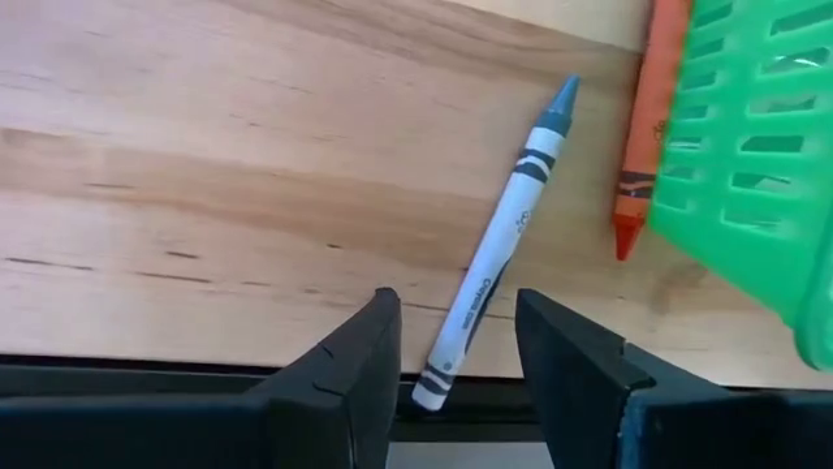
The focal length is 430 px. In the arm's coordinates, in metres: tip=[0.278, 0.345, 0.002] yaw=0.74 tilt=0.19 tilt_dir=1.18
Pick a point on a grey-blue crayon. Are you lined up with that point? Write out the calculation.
Grey-blue crayon: at (501, 254)
Going straight down, the gripper lands at: (462, 303)
Error right in the image: about 0.010 m
Error up in the image: about 0.012 m
Image right, in the arm's axes = (cos(yaw), sin(yaw)) = (cos(0.74), sin(0.74)) = (0.738, 0.674)
Image up, in the arm's axes = (-sin(yaw), cos(yaw)) = (-0.674, 0.738)
Move = error right * image right + error up * image up = 0.010 * (0.738, 0.674) + 0.012 * (-0.674, 0.738) = (-0.001, 0.016) m
Target = tip + move = (0.278, 0.345) + (-0.001, 0.016) = (0.277, 0.361) m
Length of the move = sqrt((-0.001)^2 + 0.016^2) = 0.016 m
Lined up (within 0.02 m)? 0.016 < 0.02, so yes
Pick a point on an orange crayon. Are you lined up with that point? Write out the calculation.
Orange crayon: at (647, 119)
Going straight down, the gripper lands at: (462, 303)
Error right in the image: about 0.047 m
Error up in the image: about 0.047 m
Image right, in the arm's axes = (cos(yaw), sin(yaw)) = (cos(0.74), sin(0.74)) = (0.738, 0.674)
Image up, in the arm's axes = (-sin(yaw), cos(yaw)) = (-0.674, 0.738)
Move = error right * image right + error up * image up = 0.047 * (0.738, 0.674) + 0.047 * (-0.674, 0.738) = (0.003, 0.066) m
Target = tip + move = (0.278, 0.345) + (0.003, 0.066) = (0.281, 0.411) m
Length of the move = sqrt(0.003^2 + 0.066^2) = 0.066 m
Lined up (within 0.02 m)? 0.066 >= 0.02, so no
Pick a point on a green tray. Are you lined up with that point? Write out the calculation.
Green tray: at (762, 168)
Going straight down, the gripper lands at: (462, 303)
Error right in the image: about 0.049 m
Error up in the image: about 0.038 m
Image right, in the arm's axes = (cos(yaw), sin(yaw)) = (cos(0.74), sin(0.74)) = (0.738, 0.674)
Image up, in the arm's axes = (-sin(yaw), cos(yaw)) = (-0.674, 0.738)
Move = error right * image right + error up * image up = 0.049 * (0.738, 0.674) + 0.038 * (-0.674, 0.738) = (0.011, 0.061) m
Target = tip + move = (0.278, 0.345) + (0.011, 0.061) = (0.289, 0.406) m
Length of the move = sqrt(0.011^2 + 0.061^2) = 0.062 m
Lined up (within 0.02 m)? 0.062 >= 0.02, so no
